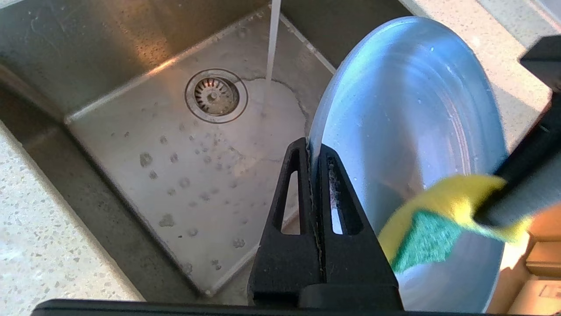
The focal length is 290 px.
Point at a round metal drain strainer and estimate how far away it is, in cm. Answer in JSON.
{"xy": [215, 90], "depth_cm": 54.0}
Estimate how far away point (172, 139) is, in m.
0.49
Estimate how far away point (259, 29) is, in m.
0.61
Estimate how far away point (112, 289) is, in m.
0.23
